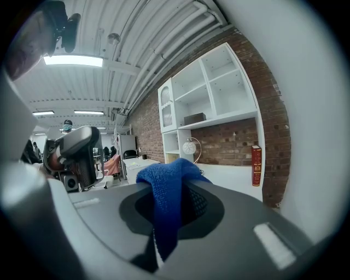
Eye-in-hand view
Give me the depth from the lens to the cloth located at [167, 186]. The distance between the camera and the cloth located at [167, 186] comes out to 0.07 meters.
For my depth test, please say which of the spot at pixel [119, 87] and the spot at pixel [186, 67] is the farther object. Of the spot at pixel [119, 87] and the spot at pixel [186, 67], the one sitting further away is the spot at pixel [119, 87].
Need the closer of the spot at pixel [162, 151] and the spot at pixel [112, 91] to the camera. Of the spot at pixel [162, 151] and the spot at pixel [112, 91], the shallower in depth is the spot at pixel [162, 151].
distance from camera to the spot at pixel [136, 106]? The distance between the lens and the spot at pixel [136, 106] is 2.77 meters.
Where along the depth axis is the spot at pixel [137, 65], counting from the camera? The scene depth at the spot at pixel [137, 65] is 1.48 meters.
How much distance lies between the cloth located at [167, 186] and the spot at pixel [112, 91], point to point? A straight line from the cloth located at [167, 186] to the spot at pixel [112, 91] would be 3.30 meters long.
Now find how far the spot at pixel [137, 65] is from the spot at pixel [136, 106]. Taking depth into account, the spot at pixel [136, 106] and the spot at pixel [137, 65] are 1.49 meters apart.
